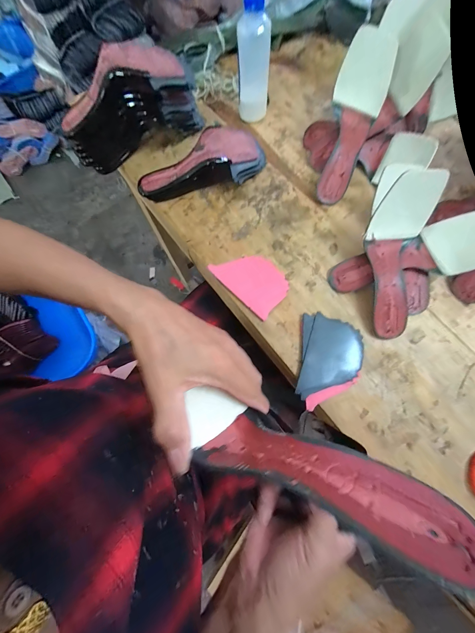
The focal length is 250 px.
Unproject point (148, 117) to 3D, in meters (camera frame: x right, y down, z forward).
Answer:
(-0.168, -0.375, 0.462)

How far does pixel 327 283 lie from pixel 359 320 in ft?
0.260

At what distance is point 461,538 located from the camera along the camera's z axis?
11.7 centimetres

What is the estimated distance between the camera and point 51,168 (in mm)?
1354

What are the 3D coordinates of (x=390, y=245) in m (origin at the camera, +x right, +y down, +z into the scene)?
(0.243, -0.113, 0.389)

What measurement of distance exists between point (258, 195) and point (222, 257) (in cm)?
15.3

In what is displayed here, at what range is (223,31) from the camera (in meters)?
0.552

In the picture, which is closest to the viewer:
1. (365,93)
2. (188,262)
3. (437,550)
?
(437,550)

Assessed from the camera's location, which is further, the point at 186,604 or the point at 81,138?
the point at 81,138

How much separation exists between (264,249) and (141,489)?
0.378 metres

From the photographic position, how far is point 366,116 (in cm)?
43.9

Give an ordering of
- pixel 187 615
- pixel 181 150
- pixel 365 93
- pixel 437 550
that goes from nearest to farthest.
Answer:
pixel 437 550, pixel 187 615, pixel 365 93, pixel 181 150

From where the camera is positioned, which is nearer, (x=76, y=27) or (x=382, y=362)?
(x=382, y=362)

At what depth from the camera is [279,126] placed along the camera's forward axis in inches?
20.68

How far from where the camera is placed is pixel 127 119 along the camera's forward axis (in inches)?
18.04

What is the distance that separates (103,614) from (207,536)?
32.3 cm

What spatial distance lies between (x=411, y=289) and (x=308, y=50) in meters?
0.647

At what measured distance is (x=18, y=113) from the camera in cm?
124.5

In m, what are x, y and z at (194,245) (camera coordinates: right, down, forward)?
(-0.077, -0.129, 0.443)

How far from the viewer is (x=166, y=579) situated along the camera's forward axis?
17.5 centimetres

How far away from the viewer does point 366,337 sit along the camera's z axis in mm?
390

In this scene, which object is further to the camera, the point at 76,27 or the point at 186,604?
the point at 76,27

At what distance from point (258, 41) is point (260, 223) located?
1.005ft
